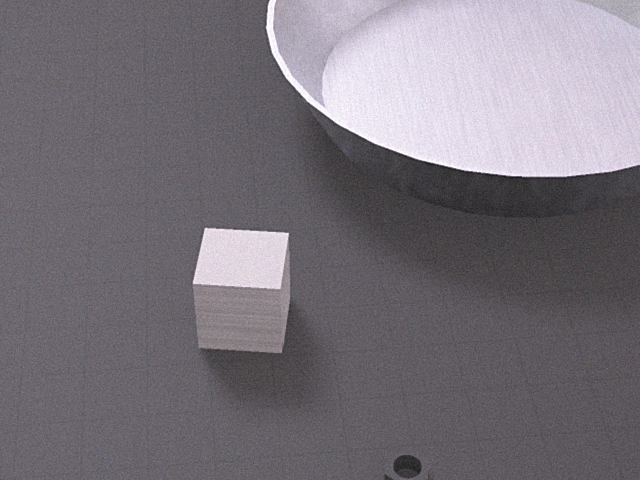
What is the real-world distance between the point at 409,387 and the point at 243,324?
0.072 metres

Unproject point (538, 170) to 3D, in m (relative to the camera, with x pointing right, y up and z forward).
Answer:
(0.103, 0.033, 0.622)

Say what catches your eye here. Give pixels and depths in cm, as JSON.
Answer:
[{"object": "nut", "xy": [407, 462], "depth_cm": 49.7}]

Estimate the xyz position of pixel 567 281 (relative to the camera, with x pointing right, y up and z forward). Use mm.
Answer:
(108, -18, 573)

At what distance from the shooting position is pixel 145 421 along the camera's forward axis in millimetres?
516

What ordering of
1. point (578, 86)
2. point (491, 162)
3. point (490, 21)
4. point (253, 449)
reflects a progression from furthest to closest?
point (490, 21)
point (578, 86)
point (491, 162)
point (253, 449)

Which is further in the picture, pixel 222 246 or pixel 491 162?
pixel 491 162

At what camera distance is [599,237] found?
0.594 metres

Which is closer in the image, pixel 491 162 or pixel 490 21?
pixel 491 162

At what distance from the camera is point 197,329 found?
53.7 cm

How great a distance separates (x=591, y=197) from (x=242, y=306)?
17.0 cm

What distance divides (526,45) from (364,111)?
10.4 cm

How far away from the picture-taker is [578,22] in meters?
0.713

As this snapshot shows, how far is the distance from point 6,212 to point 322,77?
17.6 cm

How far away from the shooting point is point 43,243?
591mm

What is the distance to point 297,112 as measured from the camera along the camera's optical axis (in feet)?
2.170

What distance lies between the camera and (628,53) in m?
0.692

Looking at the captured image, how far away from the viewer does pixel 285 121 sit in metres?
0.656
